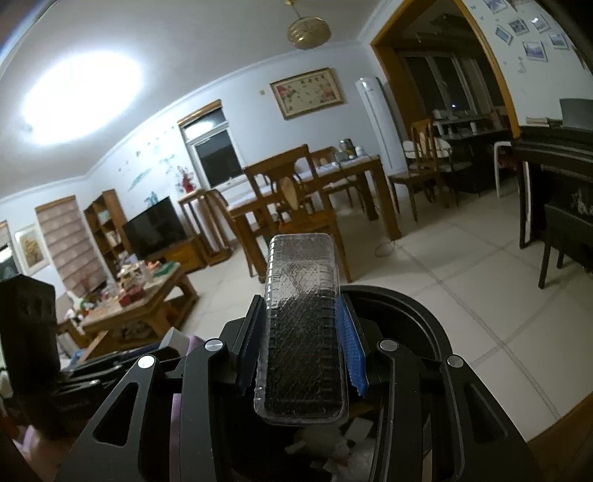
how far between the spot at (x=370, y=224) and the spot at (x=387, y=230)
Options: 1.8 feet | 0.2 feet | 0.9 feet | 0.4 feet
1.8 feet
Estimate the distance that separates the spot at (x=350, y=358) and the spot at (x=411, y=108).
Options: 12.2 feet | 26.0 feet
12.2 feet
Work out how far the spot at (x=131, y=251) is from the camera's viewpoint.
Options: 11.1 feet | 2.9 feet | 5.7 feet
11.1 feet
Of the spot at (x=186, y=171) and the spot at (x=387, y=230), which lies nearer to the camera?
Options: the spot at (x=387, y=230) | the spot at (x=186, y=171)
the spot at (x=387, y=230)
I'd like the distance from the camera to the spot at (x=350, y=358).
0.3 feet
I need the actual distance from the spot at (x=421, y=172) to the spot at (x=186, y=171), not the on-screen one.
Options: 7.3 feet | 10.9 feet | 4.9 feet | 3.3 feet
10.9 feet
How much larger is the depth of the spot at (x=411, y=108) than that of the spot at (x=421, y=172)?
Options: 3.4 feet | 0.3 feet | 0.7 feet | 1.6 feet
1.6 feet
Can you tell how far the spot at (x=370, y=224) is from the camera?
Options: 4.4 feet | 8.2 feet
8.2 feet
